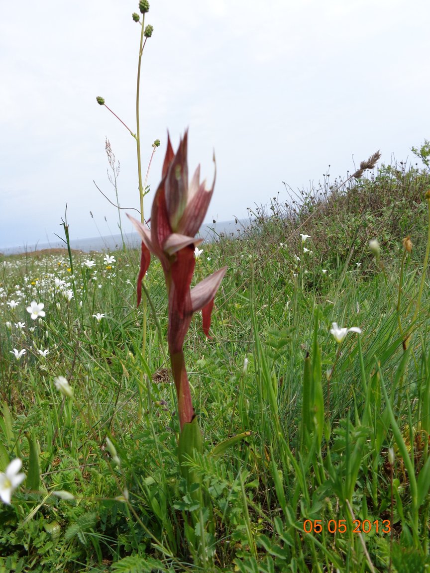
The distance from the camera to the green leaf at (x=188, y=449) is 27.2 cm.
The z-distance from the camera to the reddish stem at (x=181, y=388) is 27.6 cm.
The picture puts the red orchid flower at (x=179, y=259) at a depth of 24.9 cm.
In this image, the depth of the spot at pixel (x=181, y=195) is roughly 23.9 cm.
The 3D distance between the red orchid flower at (x=179, y=259) and the reddish stem at (x=181, y=388) comes to 7.9 cm.
